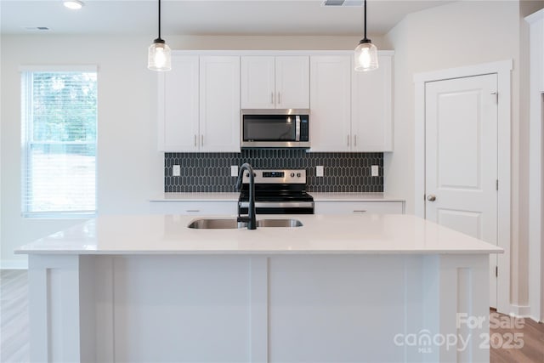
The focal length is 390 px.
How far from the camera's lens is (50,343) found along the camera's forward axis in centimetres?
168

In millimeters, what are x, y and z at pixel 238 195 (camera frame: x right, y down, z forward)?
(-350, 142, 4020)

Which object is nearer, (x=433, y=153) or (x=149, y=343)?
(x=149, y=343)

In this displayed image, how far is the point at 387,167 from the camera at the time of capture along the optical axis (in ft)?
13.8

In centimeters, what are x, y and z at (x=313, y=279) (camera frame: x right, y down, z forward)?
(20, 47, 184)

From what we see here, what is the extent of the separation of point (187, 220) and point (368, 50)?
4.81ft

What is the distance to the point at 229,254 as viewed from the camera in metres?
1.69

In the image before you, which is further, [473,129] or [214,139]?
[214,139]

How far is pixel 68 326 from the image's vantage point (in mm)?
1678

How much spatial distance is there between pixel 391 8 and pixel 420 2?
0.25 m

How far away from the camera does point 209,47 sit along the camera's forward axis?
13.8 ft

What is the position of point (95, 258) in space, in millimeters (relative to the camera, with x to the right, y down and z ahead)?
(-837, 367, 1832)

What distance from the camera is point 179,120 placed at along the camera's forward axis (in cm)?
388

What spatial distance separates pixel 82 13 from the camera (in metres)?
3.55

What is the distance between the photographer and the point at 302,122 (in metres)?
3.84

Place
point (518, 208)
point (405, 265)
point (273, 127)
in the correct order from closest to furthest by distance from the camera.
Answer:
point (405, 265) < point (518, 208) < point (273, 127)

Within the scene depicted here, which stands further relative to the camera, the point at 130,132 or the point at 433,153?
the point at 130,132

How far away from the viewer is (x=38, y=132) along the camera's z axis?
4246 mm

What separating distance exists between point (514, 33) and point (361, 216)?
1953 millimetres

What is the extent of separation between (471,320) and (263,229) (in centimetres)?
105

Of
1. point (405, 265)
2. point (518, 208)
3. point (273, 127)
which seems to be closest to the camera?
point (405, 265)

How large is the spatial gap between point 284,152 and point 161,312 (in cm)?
267

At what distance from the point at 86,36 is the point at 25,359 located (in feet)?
10.6
